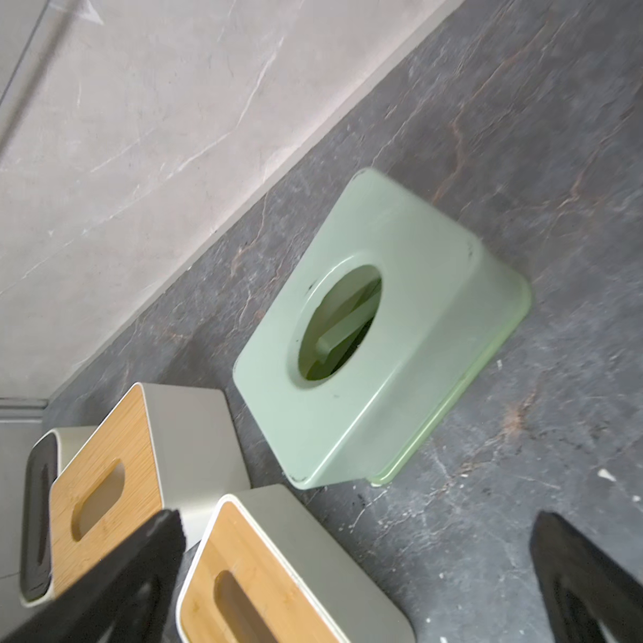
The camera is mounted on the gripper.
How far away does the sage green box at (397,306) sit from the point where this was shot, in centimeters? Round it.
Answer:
The sage green box at (397,306) appears at a camera distance of 20 centimeters.
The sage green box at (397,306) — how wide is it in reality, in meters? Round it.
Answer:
The real width of the sage green box at (397,306) is roughly 0.15 meters.
